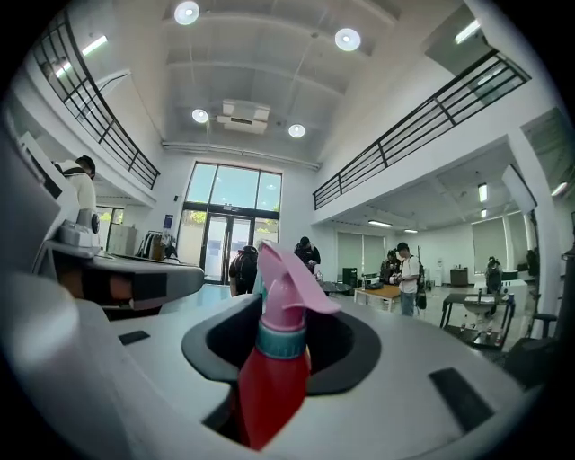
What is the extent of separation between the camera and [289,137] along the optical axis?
177.03 inches

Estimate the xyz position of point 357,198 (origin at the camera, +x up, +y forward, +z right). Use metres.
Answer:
(0.644, 2.679, 1.520)

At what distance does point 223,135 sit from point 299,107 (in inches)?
108.51

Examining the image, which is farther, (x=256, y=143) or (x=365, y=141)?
(x=256, y=143)

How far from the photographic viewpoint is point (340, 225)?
5015mm

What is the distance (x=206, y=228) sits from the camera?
3913 mm

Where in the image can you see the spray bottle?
(273, 381)

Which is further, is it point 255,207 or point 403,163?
point 255,207

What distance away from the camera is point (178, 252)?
3.548 metres

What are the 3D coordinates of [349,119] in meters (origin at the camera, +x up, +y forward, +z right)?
(3.020, 2.993, 1.754)

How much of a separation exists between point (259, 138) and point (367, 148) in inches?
144.16

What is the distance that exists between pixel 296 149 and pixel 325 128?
133.5cm

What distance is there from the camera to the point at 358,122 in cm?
273.7

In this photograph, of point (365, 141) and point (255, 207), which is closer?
point (365, 141)

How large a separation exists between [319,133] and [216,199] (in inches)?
167.89

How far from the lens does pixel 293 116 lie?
3.696 m

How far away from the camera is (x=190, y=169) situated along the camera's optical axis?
12.557 feet

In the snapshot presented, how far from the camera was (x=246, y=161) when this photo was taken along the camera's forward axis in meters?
4.390
